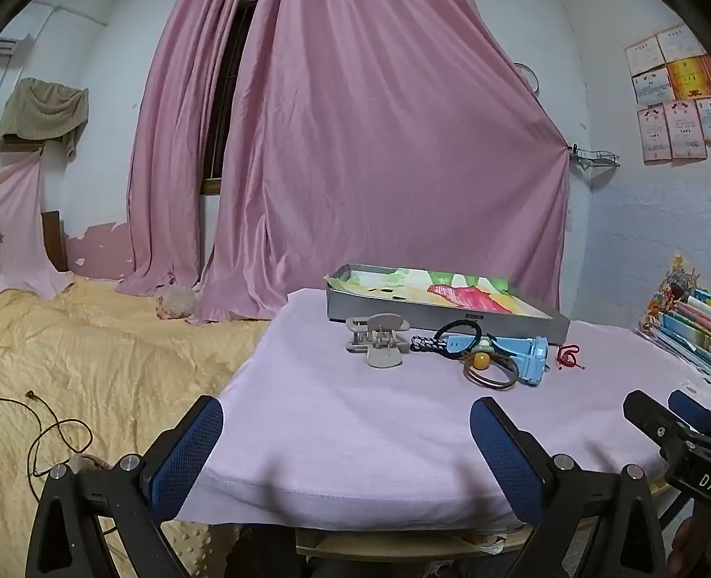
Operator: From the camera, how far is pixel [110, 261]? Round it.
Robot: 144 centimeters.
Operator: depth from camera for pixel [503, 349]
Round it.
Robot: 27 centimeters.
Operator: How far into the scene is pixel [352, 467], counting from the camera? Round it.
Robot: 14 centimeters.
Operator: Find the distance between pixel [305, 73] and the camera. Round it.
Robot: 101 centimeters.
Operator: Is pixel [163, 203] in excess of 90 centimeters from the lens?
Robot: Yes.
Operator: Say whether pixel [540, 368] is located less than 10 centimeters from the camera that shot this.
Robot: No.
